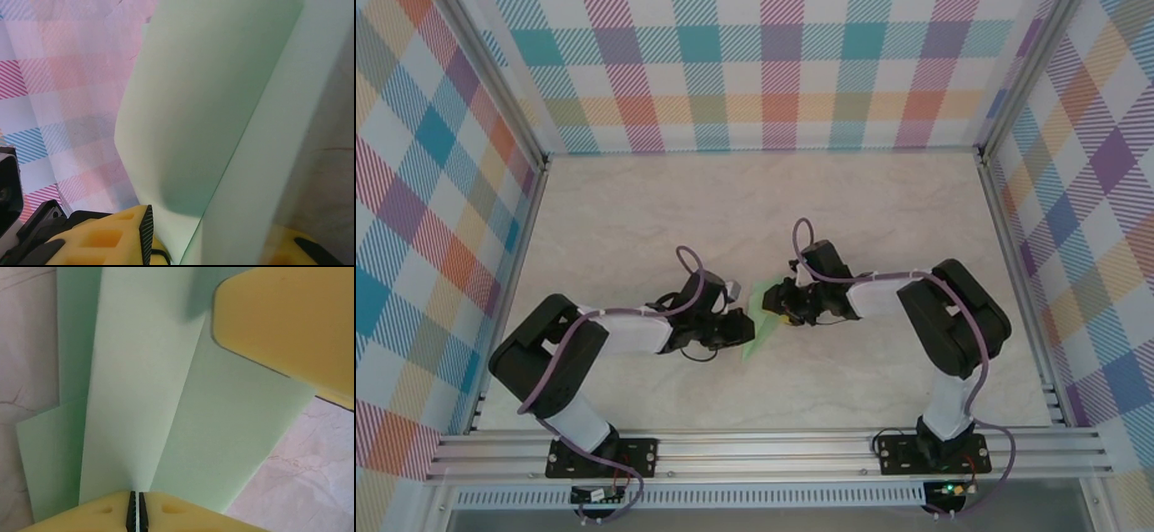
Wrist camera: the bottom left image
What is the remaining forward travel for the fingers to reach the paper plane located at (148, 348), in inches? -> approx. 0.7 inches
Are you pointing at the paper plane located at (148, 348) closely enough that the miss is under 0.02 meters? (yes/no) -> no
